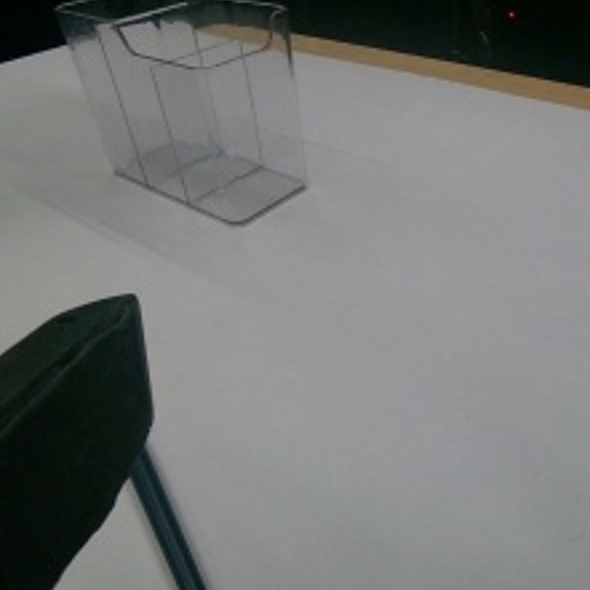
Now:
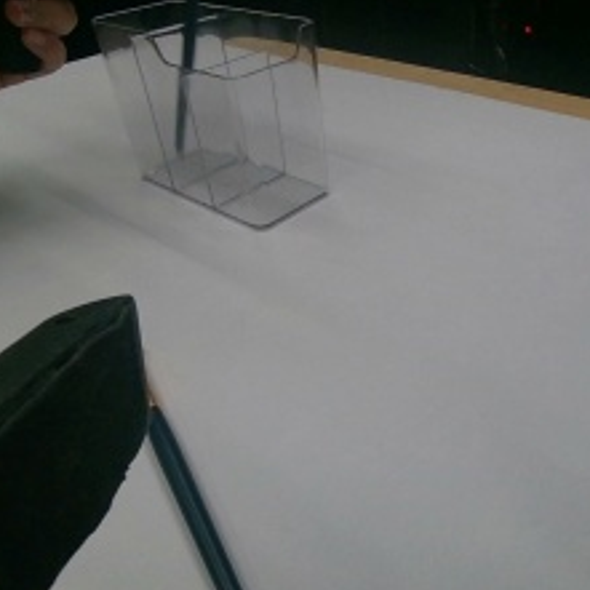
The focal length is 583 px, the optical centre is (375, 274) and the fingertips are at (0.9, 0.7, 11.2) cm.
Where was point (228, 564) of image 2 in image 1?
[196, 567]
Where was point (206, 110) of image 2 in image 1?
[178, 102]
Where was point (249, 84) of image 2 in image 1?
[222, 74]
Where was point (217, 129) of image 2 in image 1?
[189, 121]
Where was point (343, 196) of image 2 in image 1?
[323, 190]
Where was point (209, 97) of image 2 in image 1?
[180, 88]
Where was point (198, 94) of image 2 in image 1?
[169, 86]
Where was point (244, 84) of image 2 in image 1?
[216, 74]
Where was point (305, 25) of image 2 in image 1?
[279, 12]
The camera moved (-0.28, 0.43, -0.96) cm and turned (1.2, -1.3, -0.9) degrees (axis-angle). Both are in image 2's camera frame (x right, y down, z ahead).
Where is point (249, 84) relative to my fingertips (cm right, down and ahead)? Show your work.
Match in image 1: (222, 74)
Lens distortion: small
Without the rotation = (222, 74) rotated by (-1.2, 1.3, 0.9) degrees = (240, 86)
Disparity in x = 240 - 249 = -9 px, too small to triangulate
Estimated depth ≈ 28.6 cm
Right of the camera = (x - centre x) × depth / focal length = (249 - 375) × 28.6 / 583 = -6.2 cm
Down from the camera = (y - centre y) × depth / focal length = (84 - 274) × 28.6 / 583 = -9.3 cm
From the fingertips = (right, down, depth) - fingertips = (-6.2, -9.3, 28.6) - (0.9, 0.7, 11.2) = (-7.1, -10.0, 17.4) cm
Is that point where the fingertips would close? no
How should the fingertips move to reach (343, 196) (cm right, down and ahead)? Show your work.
Match in image 1: (323, 190)
Lens distortion: small
Without the rotation = (323, 190) rotated by (-1.2, 1.3, 0.9) degrees = (338, 202)
Disparity in y = 202 - 196 = 6 px, too small to triangulate
Estimated depth ≈ 36.0 cm
Right of the camera = (x - centre x) × depth / focal length = (343 - 375) × 36.0 / 583 = -2.0 cm
Down from the camera = (y - centre y) × depth / focal length = (196 - 274) × 36.0 / 583 = -4.8 cm
From the fingertips = (right, down, depth) - fingertips = (-2.0, -4.8, 36.0) - (0.9, 0.7, 11.2) = (-2.9, -5.5, 24.8) cm
Is that point where the fingertips would close? no
